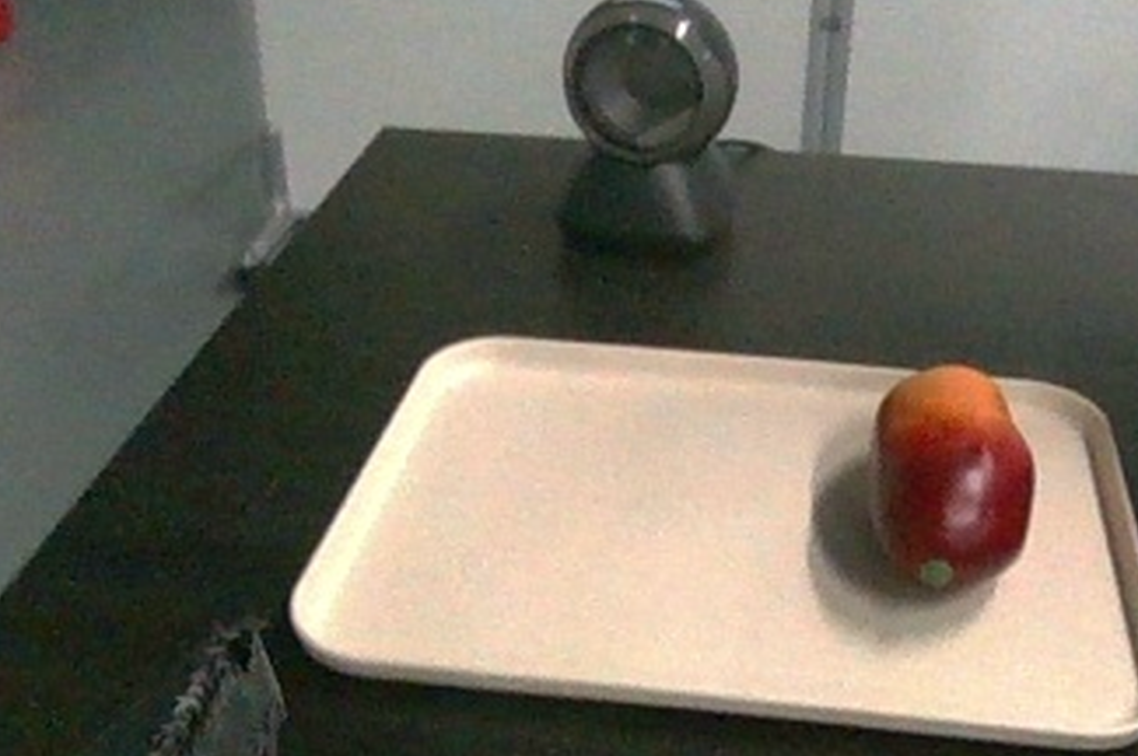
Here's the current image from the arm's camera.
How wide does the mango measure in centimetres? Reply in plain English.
That'd be about 5.7 cm.
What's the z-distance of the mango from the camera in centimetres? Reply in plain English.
49.3 cm, roughly.
